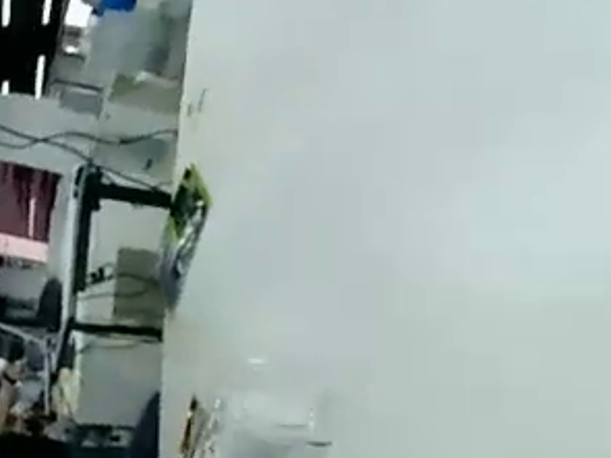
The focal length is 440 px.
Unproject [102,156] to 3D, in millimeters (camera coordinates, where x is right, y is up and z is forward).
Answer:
(-1972, 785, 4018)

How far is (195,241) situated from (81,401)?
1414 mm

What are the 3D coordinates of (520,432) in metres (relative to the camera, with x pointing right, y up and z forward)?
(0.072, -0.058, 0.116)

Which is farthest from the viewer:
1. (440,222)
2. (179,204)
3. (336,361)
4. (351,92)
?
(179,204)

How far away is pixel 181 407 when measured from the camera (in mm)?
387

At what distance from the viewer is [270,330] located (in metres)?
0.270

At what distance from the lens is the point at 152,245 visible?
1876mm

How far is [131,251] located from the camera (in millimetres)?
1828

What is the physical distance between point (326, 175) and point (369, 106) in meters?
0.048

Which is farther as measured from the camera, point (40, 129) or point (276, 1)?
point (40, 129)

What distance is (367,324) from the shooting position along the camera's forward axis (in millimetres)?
193

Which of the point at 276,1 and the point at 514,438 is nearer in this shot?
the point at 514,438

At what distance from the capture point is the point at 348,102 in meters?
0.243

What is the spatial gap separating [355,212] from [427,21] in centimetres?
10.4

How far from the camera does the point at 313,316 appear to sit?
0.233 m

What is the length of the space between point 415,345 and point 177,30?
2.720m

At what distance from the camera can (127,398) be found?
5.055 ft

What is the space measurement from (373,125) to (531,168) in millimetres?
97

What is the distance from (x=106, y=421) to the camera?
149.2 centimetres

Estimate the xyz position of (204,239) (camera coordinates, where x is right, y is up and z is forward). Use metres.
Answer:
(-0.098, -0.010, 0.419)

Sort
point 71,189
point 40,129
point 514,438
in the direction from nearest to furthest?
point 514,438 < point 71,189 < point 40,129

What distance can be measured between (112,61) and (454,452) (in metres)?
2.828

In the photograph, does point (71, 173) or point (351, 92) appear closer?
point (351, 92)
